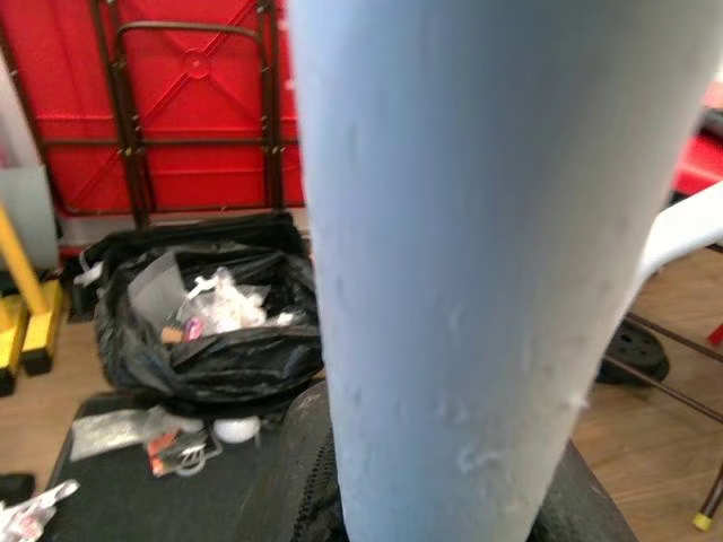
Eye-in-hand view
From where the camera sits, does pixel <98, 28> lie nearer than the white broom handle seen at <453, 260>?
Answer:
nope
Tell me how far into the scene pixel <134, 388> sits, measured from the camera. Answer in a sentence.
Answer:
In this image, the depth of pixel <134, 388> is roughly 88.0 cm.
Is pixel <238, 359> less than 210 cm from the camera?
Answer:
yep
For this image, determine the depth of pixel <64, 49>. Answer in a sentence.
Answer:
Pixel <64, 49> appears at a camera distance of 105.9 cm.
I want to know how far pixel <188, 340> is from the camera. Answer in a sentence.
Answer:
Measured from the camera, pixel <188, 340> is 92.4 cm away.
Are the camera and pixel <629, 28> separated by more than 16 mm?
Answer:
yep
